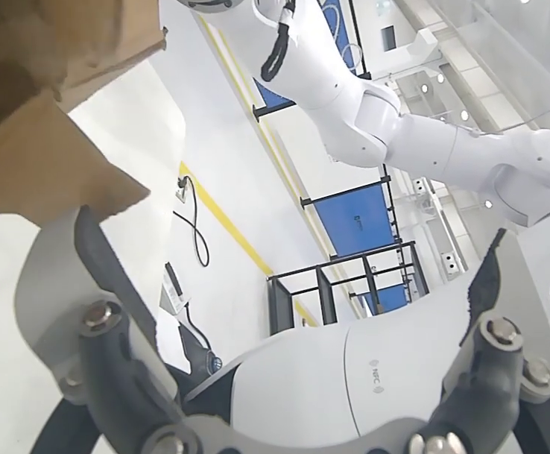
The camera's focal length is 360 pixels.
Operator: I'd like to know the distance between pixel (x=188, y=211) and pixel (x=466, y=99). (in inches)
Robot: 197.5 in
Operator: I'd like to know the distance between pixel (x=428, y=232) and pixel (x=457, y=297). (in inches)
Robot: 193.5 in
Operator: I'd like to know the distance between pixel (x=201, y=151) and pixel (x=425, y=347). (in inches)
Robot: 79.4 in
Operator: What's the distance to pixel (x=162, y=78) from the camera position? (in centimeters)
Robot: 199.3 cm
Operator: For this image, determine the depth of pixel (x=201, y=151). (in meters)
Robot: 2.231 m
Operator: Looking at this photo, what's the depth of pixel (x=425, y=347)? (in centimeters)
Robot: 41.4 cm
